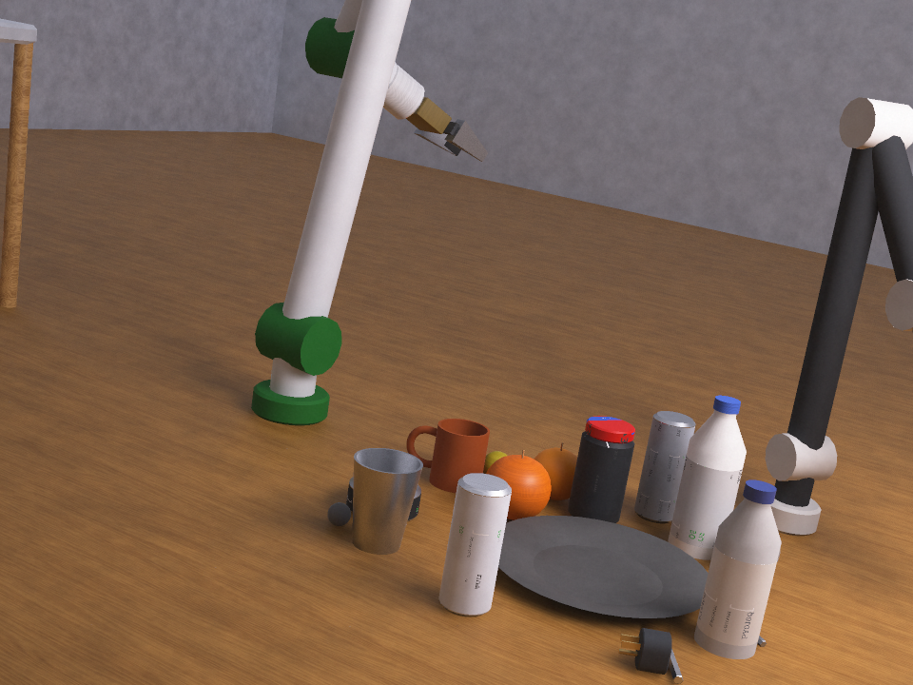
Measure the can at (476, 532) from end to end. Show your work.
Actual size ≈ 14.1 cm
Opposite edges: (463, 616), (486, 474)
Size in the image = √((486 - 463)² + (616 - 474)²) = 144 px
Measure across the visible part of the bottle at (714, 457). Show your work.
Actual size ≈ 19.4 cm
Opposite edges: (693, 556), (728, 397)
Size in the image = √((728 - 693)² + (556 - 397)²) = 163 px
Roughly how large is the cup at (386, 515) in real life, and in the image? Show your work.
Actual size ≈ 11.5 cm
Opposite edges: (385, 554), (388, 449)
Size in the image = √((388 - 385)² + (554 - 449)²) = 105 px
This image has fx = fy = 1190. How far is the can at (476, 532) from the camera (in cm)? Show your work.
Distance from the camera = focal length · actual size / size in the image = 1190 · 14.1 / 144 = 116.5 cm
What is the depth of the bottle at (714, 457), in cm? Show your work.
Distance from the camera = focal length · actual size / size in the image = 1190 · 19.4 / 163 = 141.6 cm
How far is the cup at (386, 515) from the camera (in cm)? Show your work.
Distance from the camera = focal length · actual size / size in the image = 1190 · 11.5 / 105 = 130.3 cm
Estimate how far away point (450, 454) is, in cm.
147.6
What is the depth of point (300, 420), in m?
1.633
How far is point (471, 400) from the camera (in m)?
1.881
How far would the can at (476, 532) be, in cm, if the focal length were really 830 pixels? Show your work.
Distance from the camera = focal length · actual size / size in the image = 830 · 14.1 / 144 = 81.3 cm
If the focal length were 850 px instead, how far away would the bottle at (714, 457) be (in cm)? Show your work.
Distance from the camera = focal length · actual size / size in the image = 850 · 19.4 / 163 = 101.2 cm
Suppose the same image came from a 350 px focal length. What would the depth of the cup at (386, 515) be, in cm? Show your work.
Distance from the camera = focal length · actual size / size in the image = 350 · 11.5 / 105 = 38.3 cm
